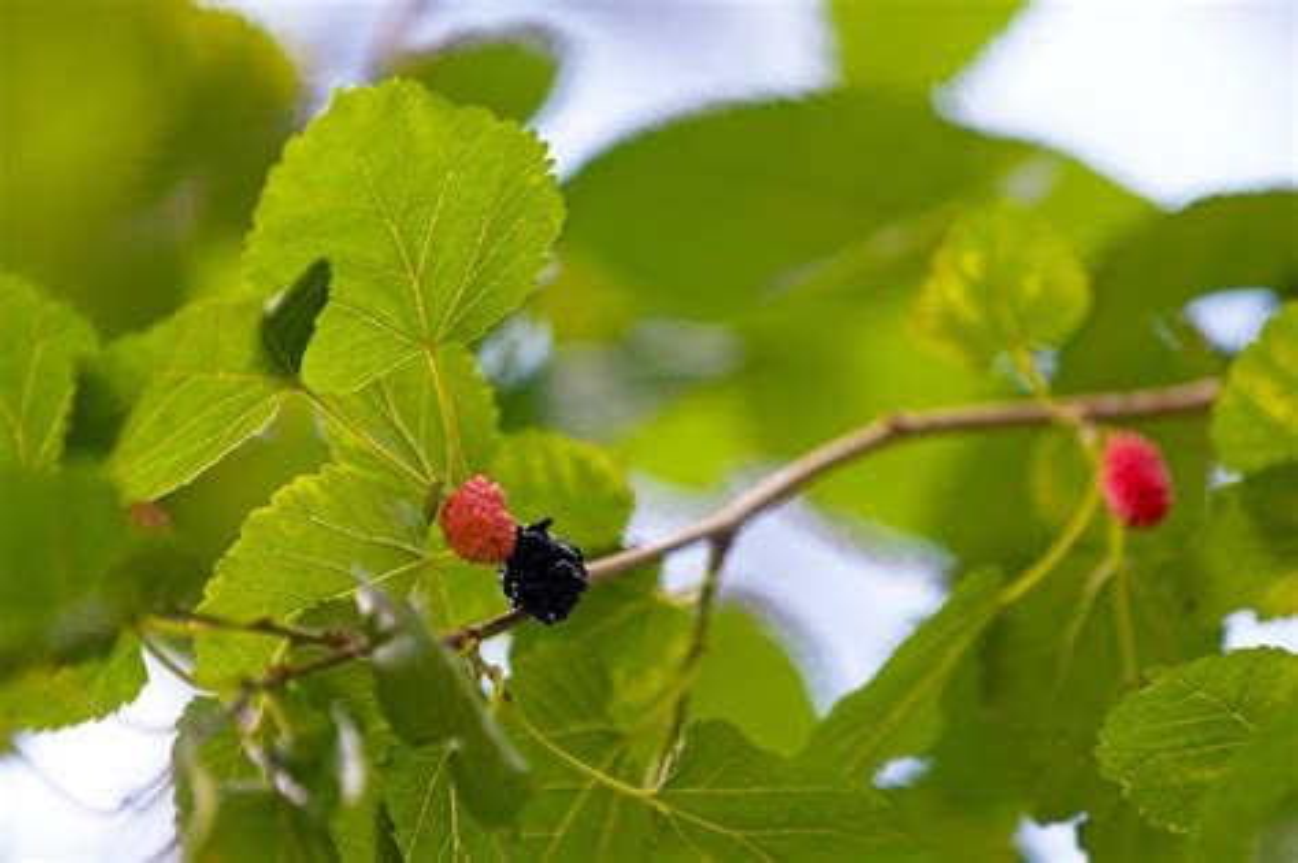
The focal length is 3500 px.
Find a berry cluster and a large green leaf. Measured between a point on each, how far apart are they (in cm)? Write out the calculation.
Berry cluster: at (516, 552), depth ≈ 47.5 cm
Large green leaf: at (757, 204), depth ≈ 79.0 cm
Difference across the image ≈ 8.0 cm
Depth difference = 79.0 - 47.5 = 31.5 cm
Distance = √(difference across the image² + depth difference²) = √(8.0² + 31.5²) = 32.5 cm
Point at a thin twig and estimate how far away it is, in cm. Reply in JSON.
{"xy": [863, 445], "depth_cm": 61.6}
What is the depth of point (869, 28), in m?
0.84
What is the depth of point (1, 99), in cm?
82.8
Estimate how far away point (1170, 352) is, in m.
0.70
